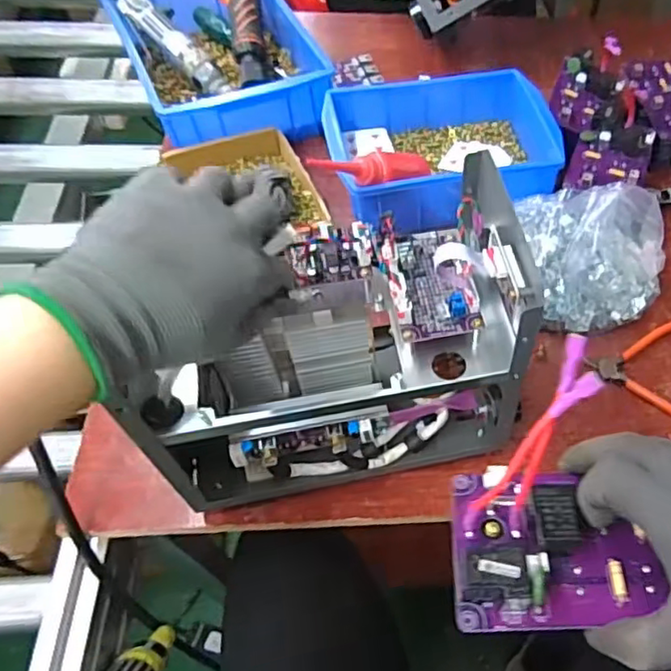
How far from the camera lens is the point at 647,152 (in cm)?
67.6

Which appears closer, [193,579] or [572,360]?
[572,360]

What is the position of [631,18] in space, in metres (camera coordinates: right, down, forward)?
(1.039, -1.103, 2.078)

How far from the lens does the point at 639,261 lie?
0.600 metres

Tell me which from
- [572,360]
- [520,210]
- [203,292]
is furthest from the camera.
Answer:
[520,210]

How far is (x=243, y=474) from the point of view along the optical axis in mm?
549

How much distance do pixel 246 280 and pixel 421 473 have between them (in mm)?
271

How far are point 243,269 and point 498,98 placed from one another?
567mm

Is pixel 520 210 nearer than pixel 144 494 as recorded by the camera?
No

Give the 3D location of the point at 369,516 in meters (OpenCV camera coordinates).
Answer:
(0.031, 0.157, 0.524)

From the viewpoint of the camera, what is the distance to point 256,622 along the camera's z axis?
0.654 meters

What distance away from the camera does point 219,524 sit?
21.54 inches

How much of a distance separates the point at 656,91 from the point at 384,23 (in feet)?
1.436

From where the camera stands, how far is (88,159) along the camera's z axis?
1.049 meters

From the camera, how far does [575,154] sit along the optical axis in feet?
2.260

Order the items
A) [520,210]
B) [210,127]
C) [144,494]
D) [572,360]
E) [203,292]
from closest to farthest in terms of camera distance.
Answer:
[572,360] → [203,292] → [144,494] → [520,210] → [210,127]

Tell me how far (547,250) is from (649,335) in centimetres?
14.1

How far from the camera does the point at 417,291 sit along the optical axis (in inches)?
17.77

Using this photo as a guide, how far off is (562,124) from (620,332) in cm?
27.1

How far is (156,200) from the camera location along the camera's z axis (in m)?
0.358

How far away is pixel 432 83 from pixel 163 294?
22.46 inches

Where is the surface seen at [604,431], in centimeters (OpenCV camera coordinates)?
(25.6, 9.1, 54.1)
